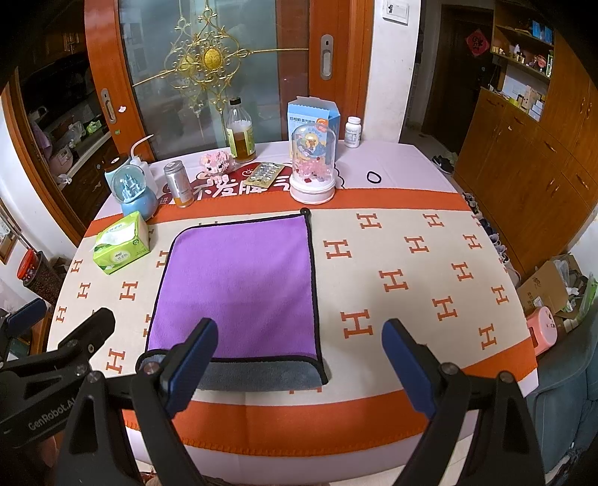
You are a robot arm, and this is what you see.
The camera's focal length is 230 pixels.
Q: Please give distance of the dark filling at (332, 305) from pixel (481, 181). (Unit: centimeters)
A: I can't answer that: there isn't a dark filling in the photo.
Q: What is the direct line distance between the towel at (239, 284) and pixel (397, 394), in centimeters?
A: 31.2 cm
